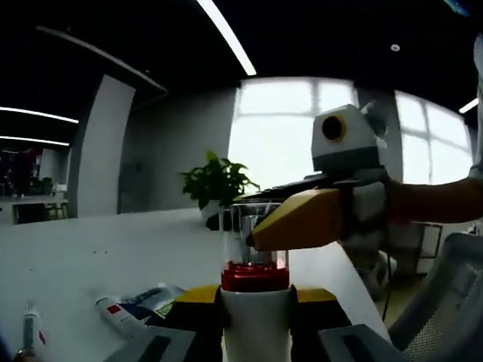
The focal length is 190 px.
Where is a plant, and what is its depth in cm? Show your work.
Position in the image: (214, 179)
Edge pixels: (189, 198), (240, 164)
Apparent span = √((240 - 189)² + (198 - 164)²) = 61 px
Actual span ≈ 31.0 cm
Depth = focal length × actual span / apparent span = 190 × 31.0 / 61 = 96.6 cm
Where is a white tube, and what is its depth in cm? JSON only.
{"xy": [118, 312], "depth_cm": 14.7}
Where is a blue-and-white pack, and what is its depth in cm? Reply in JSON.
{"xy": [151, 299], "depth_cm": 22.7}
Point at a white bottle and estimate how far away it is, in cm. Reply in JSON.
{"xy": [255, 350], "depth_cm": 8.3}
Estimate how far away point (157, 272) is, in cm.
32.6
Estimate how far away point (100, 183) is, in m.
1.927
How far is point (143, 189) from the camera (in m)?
2.691
